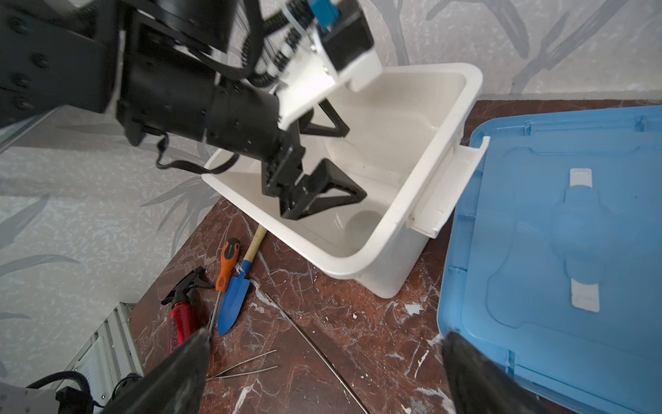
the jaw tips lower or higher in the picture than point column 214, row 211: lower
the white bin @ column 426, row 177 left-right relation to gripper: right
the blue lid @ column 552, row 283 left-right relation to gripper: right
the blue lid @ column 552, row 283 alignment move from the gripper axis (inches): 9.7 right and 3.5 down
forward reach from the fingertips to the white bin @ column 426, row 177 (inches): 4.5
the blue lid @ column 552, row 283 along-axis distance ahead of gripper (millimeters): 122
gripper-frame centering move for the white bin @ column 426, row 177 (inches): 3.4 right and 1.0 up
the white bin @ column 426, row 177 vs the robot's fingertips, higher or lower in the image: higher
